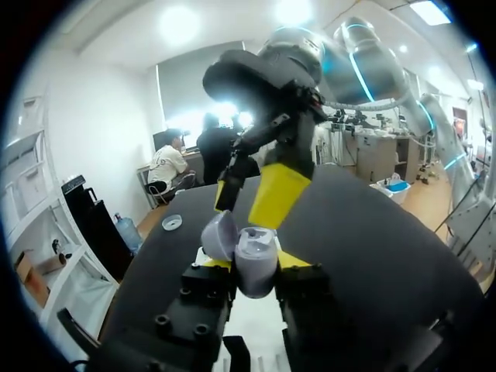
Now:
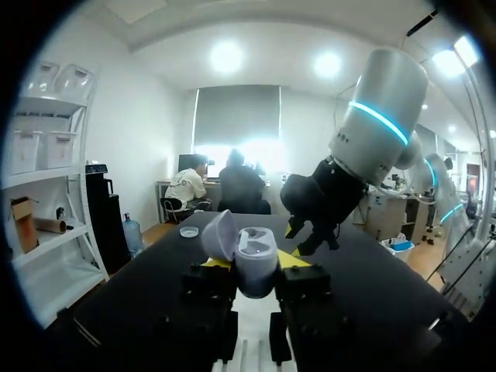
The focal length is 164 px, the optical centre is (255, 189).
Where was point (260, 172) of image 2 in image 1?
[238, 129]
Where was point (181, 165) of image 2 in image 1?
[157, 144]
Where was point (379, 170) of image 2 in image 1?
moved
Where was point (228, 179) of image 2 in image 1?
[206, 145]
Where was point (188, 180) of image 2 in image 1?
[167, 158]
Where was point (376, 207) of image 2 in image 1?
[365, 148]
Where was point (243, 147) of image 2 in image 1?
[216, 108]
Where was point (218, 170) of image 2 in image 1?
[195, 138]
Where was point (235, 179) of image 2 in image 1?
[214, 144]
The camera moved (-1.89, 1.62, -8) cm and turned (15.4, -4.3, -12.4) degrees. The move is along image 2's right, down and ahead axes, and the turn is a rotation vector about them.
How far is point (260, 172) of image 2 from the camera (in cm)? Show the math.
Same point in image 1: (238, 129)
Lens distortion: small
Without the rotation = (238, 129) rotated by (-15.4, 4.3, 12.4) degrees = (259, 175)
Shift in y = 175 - 172 = 3 px, too small to triangulate
Depth by eye ≈ 260.4 cm
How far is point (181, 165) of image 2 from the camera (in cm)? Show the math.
Same point in image 1: (157, 144)
Lens distortion: too large to triangulate
Depth by eye ≈ 258.4 cm
